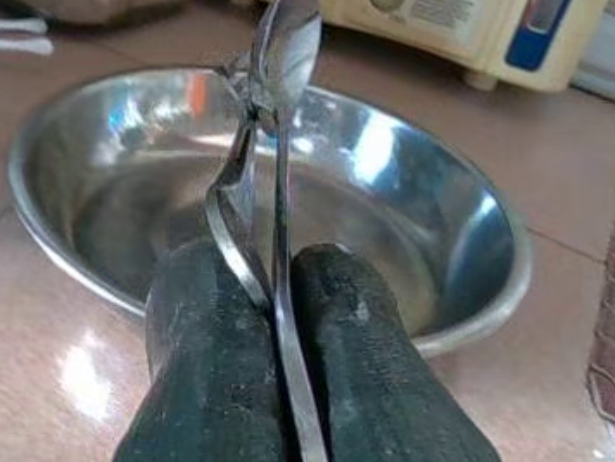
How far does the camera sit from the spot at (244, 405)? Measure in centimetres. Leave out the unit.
6.2
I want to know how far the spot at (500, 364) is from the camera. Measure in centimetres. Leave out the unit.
22.9
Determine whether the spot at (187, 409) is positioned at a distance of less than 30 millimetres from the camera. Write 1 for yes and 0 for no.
0
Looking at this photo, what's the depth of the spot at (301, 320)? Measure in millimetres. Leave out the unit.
79
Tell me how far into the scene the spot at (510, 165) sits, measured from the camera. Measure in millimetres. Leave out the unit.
354
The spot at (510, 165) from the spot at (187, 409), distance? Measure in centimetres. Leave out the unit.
31.6
